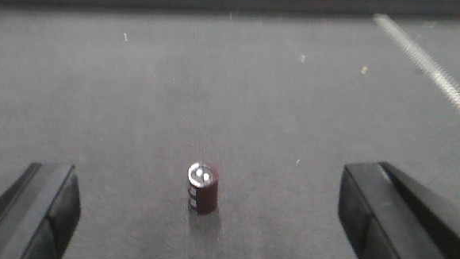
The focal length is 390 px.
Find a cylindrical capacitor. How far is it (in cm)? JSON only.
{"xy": [201, 189], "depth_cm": 38.5}
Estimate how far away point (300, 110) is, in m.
0.57
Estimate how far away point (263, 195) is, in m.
0.43
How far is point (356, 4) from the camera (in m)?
0.85
